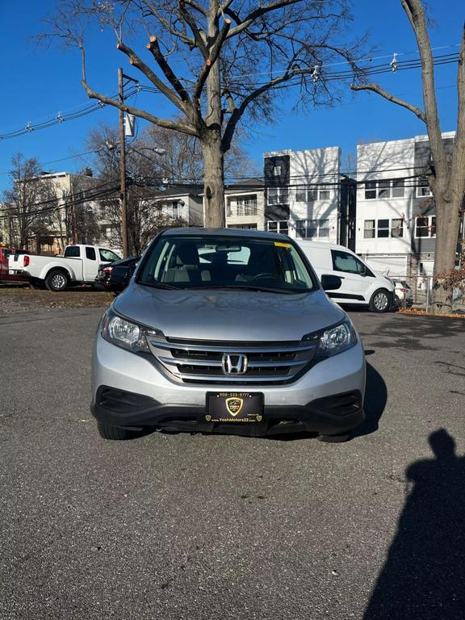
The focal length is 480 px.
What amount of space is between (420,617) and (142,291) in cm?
278

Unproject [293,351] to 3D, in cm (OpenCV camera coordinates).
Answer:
(38, 26, 300)

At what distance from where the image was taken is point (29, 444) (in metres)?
3.66

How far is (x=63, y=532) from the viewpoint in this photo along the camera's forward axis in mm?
2518

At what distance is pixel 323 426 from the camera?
3023mm

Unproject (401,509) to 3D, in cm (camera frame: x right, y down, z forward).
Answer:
(99, 117, 281)

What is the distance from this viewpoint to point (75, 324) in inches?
402

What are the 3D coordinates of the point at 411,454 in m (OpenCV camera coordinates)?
(1.34, 1.08, 3.58)

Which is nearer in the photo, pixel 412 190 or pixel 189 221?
pixel 412 190

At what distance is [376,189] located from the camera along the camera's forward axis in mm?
37250

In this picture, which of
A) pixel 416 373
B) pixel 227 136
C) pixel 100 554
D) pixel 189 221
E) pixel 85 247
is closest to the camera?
pixel 100 554

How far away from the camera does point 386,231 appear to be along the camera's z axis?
123 feet

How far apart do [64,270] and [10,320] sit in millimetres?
9188

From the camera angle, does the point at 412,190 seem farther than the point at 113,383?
Yes

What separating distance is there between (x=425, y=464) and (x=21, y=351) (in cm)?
594

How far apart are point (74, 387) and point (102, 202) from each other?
36.6 meters

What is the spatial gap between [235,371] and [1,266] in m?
18.5

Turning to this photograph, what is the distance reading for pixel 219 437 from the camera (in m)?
3.80

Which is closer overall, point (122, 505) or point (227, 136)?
point (122, 505)

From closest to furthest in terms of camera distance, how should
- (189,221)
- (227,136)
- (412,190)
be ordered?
(227,136)
(412,190)
(189,221)

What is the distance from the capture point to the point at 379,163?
1460 inches

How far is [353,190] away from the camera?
139ft

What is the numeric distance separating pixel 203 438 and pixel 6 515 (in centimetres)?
152
